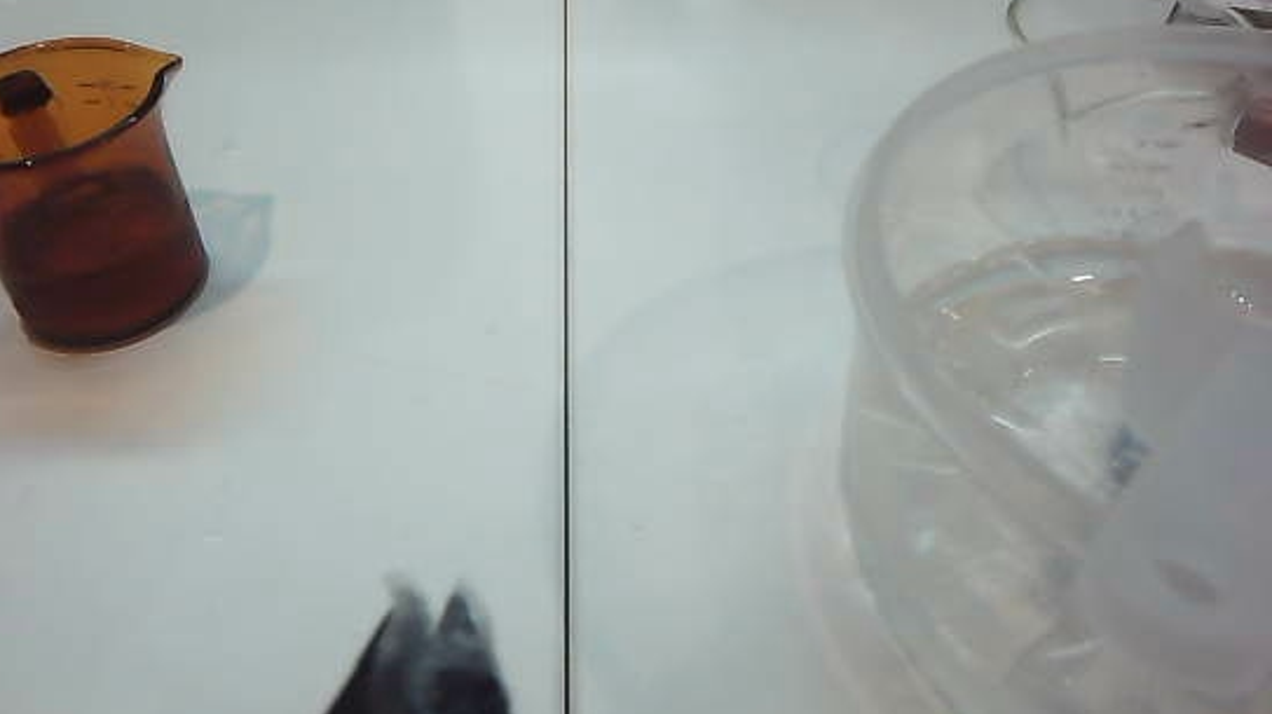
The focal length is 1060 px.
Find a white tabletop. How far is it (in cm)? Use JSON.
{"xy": [361, 413], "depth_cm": 25.7}
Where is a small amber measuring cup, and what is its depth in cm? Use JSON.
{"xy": [69, 204], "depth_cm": 25.3}
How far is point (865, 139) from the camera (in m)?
0.330
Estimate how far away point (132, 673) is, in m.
0.209
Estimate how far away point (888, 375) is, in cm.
25.1
